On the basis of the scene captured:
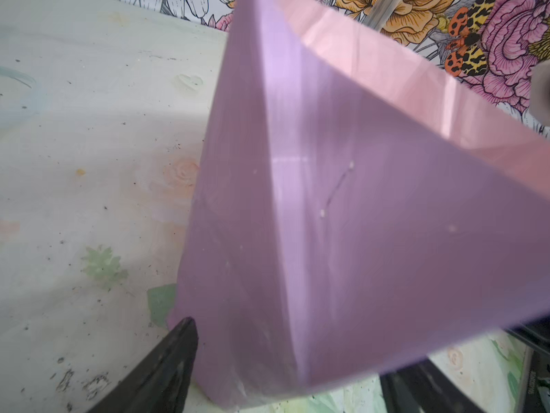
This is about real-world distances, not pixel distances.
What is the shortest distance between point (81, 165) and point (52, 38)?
0.587ft

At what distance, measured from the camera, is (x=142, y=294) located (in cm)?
17.9

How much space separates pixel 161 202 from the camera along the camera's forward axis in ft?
0.73

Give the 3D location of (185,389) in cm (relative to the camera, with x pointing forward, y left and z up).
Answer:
(9.0, 3.3, -6.3)

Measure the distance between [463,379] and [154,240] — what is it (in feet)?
1.19

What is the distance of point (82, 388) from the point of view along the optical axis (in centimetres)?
14.4

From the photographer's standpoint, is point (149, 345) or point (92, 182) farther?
point (92, 182)

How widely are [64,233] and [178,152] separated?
12.0cm

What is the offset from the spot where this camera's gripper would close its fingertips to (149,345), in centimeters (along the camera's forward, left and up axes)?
(6.9, 8.9, -4.0)

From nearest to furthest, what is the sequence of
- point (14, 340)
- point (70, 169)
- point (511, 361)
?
1. point (14, 340)
2. point (70, 169)
3. point (511, 361)

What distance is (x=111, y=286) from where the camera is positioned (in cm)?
17.4

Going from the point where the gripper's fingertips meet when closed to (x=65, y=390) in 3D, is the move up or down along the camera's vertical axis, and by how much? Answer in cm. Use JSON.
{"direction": "down", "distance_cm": 4.9}

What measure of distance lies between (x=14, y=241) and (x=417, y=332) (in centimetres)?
23.8

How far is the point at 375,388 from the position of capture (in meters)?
0.21

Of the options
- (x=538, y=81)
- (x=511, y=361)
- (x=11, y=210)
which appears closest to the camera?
(x=538, y=81)

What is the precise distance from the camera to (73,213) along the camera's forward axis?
188mm

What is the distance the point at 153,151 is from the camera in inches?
9.71

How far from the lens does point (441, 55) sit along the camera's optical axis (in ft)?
1.82

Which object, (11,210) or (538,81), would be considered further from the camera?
(11,210)

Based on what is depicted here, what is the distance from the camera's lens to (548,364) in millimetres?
289

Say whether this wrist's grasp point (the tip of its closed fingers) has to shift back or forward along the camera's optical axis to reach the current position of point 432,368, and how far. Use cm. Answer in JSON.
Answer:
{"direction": "back", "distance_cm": 2.9}

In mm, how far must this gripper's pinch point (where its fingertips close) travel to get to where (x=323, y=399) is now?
140

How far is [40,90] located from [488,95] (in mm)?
778

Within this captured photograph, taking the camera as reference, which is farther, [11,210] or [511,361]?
[511,361]

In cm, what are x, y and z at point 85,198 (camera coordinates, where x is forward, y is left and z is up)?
(19.7, 15.3, 0.6)

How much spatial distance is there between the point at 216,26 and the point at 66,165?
43.8cm

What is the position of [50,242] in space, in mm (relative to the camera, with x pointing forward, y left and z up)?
(173, 158, -23)
